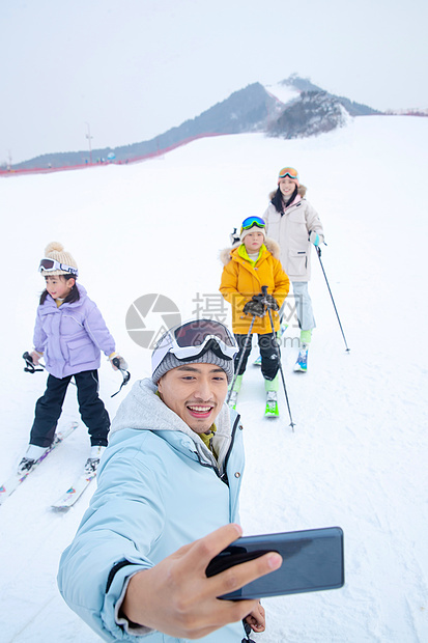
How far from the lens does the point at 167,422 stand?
56.4 inches

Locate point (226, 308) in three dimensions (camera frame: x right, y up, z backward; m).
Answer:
(0.22, 0.23, -6.96)

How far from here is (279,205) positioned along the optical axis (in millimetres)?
5242

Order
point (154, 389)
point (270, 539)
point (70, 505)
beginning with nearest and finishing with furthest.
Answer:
point (270, 539), point (154, 389), point (70, 505)

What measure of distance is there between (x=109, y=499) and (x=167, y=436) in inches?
12.8

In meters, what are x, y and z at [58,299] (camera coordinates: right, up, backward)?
(-1.38, 0.20, -3.46)

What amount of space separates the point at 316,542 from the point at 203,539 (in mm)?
291

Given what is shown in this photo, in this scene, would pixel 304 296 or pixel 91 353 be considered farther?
pixel 304 296

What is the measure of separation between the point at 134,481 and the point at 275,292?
3.36 meters

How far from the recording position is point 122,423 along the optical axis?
4.75 feet

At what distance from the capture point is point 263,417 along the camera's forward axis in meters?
4.30

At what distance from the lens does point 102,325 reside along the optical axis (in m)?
3.60

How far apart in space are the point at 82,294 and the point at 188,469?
2.52 metres

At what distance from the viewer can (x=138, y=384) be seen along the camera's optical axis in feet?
5.53

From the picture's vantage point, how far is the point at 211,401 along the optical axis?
1693 millimetres

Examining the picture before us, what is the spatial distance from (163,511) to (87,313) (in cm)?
258

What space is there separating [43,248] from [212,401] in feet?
33.3

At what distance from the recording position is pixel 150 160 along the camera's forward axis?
28.1 meters

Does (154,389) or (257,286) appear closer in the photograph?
(154,389)

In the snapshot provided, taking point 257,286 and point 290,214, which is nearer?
point 257,286

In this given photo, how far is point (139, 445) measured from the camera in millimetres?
1338

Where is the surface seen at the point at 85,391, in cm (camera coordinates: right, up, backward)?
(-119, -65, -359)

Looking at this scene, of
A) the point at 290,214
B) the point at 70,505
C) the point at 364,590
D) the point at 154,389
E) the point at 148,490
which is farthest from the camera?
the point at 290,214
